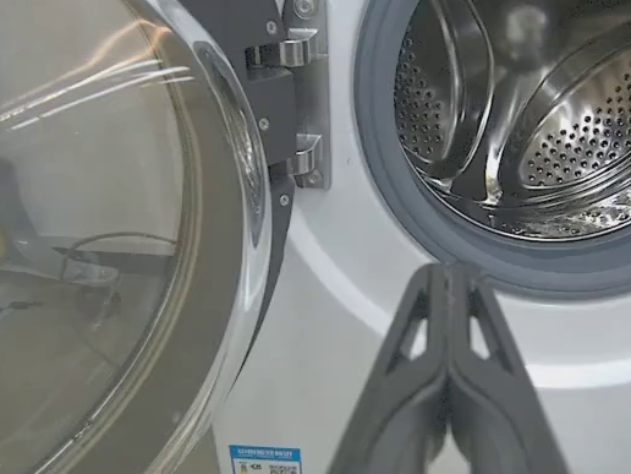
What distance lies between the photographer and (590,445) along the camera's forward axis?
0.512 metres

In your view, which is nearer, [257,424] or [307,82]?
[307,82]

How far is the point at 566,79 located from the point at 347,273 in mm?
436

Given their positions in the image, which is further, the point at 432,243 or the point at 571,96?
the point at 571,96

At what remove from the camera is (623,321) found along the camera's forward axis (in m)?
0.467

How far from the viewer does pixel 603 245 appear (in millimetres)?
475

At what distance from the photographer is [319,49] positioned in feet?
1.382

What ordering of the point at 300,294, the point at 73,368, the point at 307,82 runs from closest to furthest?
the point at 73,368 → the point at 307,82 → the point at 300,294

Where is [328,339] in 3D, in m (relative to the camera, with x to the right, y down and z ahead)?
(0.010, 0.087, 0.512)

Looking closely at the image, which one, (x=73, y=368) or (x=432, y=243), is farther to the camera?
(x=432, y=243)

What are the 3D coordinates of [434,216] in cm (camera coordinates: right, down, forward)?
(9.2, -1.6, 46.6)

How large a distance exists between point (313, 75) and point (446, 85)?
15.48 inches

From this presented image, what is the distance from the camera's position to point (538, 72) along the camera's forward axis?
736mm

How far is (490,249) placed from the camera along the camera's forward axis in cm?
48.0

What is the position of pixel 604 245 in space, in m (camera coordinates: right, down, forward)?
(0.243, 0.008, 0.474)

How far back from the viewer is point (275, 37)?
0.379 metres

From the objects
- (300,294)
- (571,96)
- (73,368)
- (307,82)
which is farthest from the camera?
(571,96)

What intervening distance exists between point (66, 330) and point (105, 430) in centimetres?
5.8

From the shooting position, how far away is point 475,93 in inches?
30.14

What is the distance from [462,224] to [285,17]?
0.209m

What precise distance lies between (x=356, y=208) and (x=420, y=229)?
0.172 ft

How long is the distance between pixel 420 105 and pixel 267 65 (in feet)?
1.387

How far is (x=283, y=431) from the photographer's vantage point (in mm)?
570
